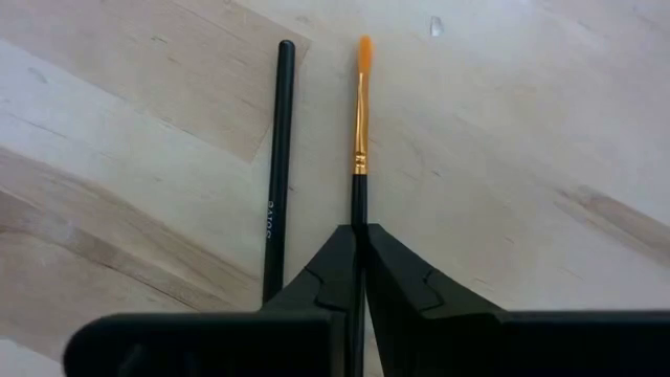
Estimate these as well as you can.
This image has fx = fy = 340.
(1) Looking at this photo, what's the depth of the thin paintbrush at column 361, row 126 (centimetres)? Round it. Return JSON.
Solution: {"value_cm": 11}
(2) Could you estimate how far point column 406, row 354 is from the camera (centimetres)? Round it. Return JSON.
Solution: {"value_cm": 7}
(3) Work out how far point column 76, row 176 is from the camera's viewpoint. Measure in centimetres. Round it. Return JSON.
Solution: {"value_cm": 10}
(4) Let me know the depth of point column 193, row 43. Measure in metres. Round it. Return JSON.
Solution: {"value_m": 0.10}
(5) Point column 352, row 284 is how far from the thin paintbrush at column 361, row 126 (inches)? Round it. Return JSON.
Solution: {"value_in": 2}
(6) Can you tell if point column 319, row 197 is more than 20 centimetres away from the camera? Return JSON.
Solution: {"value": false}
